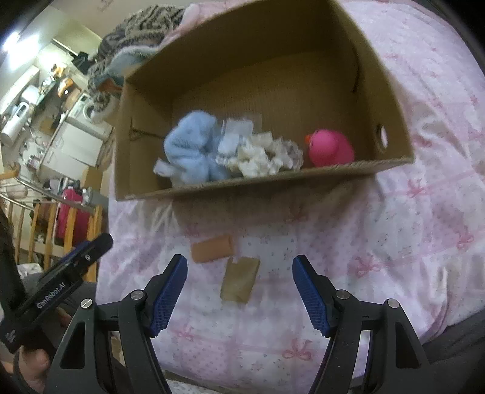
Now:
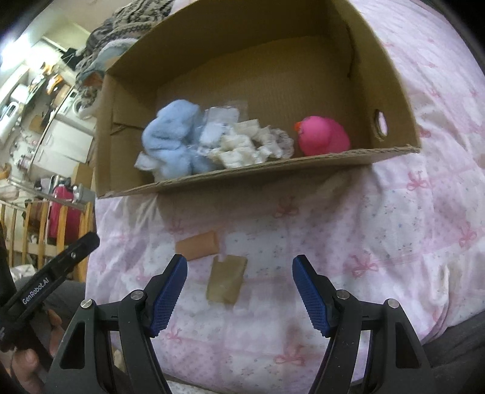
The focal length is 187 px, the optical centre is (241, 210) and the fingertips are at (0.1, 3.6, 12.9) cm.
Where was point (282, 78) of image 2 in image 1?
[292, 92]
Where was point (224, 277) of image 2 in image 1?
[237, 277]
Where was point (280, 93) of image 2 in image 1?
[292, 107]
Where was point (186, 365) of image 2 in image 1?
[196, 361]
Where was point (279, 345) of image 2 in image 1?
[288, 340]
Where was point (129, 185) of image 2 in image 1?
[147, 190]
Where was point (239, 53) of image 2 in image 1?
[253, 67]
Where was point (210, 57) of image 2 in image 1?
[225, 70]
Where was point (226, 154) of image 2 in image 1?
[244, 164]
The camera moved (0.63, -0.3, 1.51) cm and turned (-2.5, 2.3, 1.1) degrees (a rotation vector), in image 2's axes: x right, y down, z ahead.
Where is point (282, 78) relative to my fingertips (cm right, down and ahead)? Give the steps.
Same point in image 1: (292, 92)
Lens distortion: too large to triangulate
Estimated depth ≈ 16.5 cm
Right of the camera ≈ 4.5 cm
Down from the camera ≈ -14.6 cm
Offset = (right, down, depth) - fingertips = (4.5, -14.6, 16.5) - (0.1, 3.6, 12.9) = (4.4, -18.2, 3.6) cm
If I closed now, would that point be between the fingertips? no
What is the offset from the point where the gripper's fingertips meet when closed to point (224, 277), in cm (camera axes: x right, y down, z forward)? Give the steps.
Same point in image 1: (237, 277)
Lens distortion: small
Without the rotation = (237, 277) rotated by (2.5, -2.3, -1.1) degrees = (231, 268)
Shift in y = 268 - 277 = -9 px, too small to triangulate
Estimated depth ≈ 16.7 cm
Right of the camera ≈ -1.6 cm
Down from the camera ≈ 6.3 cm
Offset = (right, down, depth) - fingertips = (-1.6, 6.3, 16.7) - (0.1, 3.6, 12.9) = (-1.7, 2.7, 3.8) cm
If I closed now, would that point be between the fingertips? no
